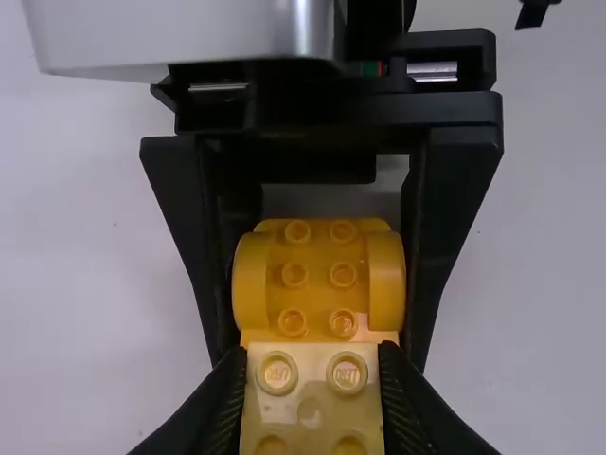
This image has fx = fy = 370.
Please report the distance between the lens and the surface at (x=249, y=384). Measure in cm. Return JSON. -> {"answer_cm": 9.0}
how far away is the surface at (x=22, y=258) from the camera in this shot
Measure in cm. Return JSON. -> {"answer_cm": 16.6}
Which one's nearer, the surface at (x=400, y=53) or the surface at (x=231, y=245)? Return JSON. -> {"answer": "surface at (x=400, y=53)"}
